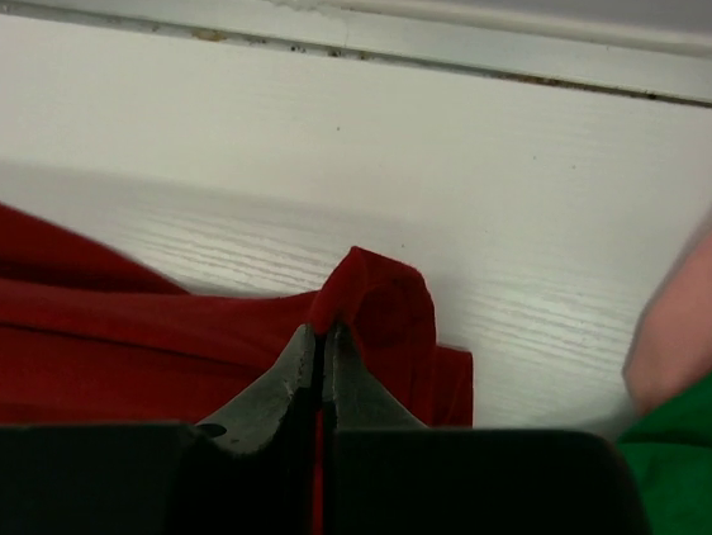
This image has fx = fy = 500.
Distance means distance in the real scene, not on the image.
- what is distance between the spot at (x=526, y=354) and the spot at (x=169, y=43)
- 0.248 metres
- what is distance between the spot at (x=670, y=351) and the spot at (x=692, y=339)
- 0.010 metres
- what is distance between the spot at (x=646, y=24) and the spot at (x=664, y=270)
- 0.117 metres
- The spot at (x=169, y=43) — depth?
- 0.271 metres
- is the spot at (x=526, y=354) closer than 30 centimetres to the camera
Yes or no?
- yes
